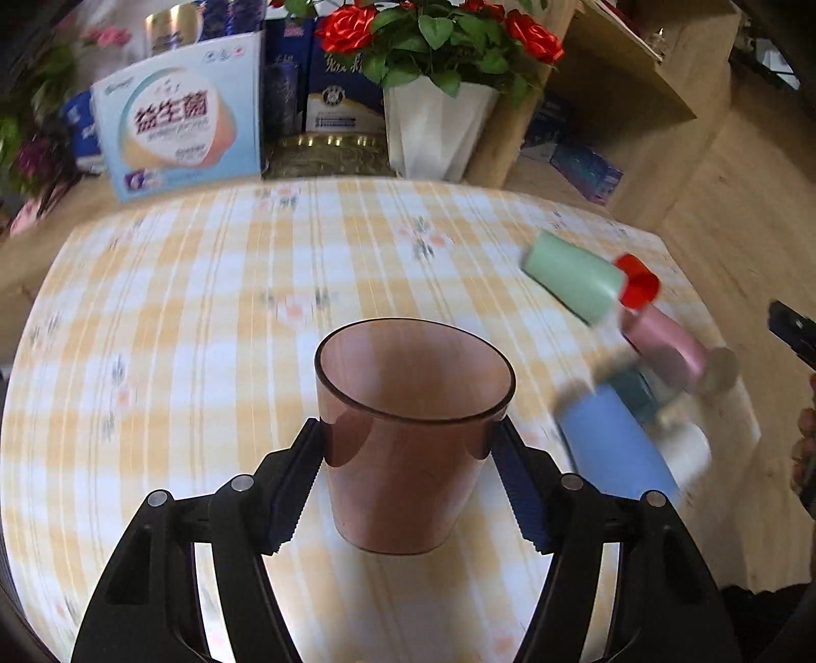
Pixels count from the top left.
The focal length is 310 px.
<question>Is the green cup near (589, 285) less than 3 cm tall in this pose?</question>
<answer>No.</answer>
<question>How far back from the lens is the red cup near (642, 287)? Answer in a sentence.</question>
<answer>It's 35.2 cm away.</answer>
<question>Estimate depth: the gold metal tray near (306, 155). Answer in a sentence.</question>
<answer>It's 46.0 cm away.</answer>
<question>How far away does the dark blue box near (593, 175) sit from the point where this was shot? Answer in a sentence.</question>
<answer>It's 58.8 cm away.</answer>
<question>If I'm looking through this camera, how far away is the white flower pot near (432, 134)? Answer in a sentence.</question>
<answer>The camera is 36.6 cm from the white flower pot near (432, 134).</answer>
